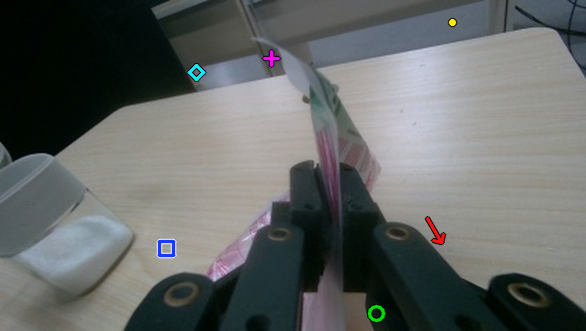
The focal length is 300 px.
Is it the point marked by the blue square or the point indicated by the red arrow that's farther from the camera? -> point marked by the blue square
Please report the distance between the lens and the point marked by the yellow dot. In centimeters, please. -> 200.0
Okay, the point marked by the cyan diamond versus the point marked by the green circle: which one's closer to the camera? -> point marked by the green circle
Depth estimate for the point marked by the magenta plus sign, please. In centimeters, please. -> 181.0
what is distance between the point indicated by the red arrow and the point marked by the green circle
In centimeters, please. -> 13.6
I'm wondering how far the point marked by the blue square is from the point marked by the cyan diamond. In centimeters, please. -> 239.8
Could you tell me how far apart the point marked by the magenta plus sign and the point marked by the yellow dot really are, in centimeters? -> 125.4
